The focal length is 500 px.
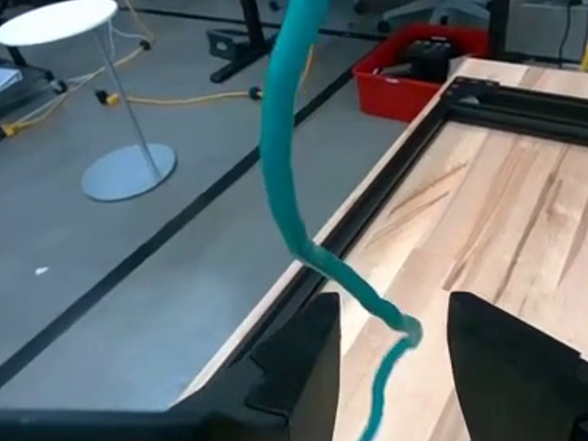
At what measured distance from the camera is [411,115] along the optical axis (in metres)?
2.115

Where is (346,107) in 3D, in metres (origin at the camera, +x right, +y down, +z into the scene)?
(0.249, -0.520, 2.318)

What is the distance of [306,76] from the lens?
2.645 metres

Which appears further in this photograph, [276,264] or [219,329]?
[276,264]

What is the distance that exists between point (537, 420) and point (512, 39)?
304.6 cm

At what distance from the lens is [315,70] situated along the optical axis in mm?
2674

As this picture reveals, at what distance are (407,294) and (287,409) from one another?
391mm

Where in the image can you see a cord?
(287, 177)

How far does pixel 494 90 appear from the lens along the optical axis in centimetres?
63.2

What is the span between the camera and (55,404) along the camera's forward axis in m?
1.372

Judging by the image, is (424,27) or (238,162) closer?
(238,162)

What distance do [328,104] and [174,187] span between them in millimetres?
821

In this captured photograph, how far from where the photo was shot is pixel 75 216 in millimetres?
2009

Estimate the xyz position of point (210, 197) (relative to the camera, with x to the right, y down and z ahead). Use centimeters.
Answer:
(-31.5, -8.6, 195.9)

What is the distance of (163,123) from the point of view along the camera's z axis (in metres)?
2.489

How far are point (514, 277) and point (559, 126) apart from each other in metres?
0.241

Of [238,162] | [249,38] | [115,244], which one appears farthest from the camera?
[249,38]

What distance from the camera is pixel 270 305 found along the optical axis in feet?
1.421
